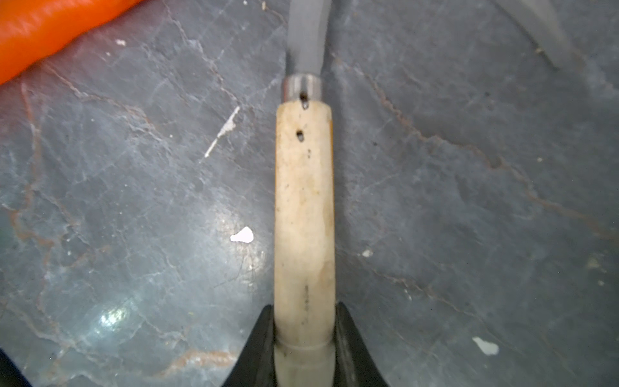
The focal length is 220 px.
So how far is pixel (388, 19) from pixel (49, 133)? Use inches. 6.3 in
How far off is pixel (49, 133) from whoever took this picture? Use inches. 4.0 in
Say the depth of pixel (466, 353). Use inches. 3.8 in
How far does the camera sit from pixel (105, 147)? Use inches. 4.0 in
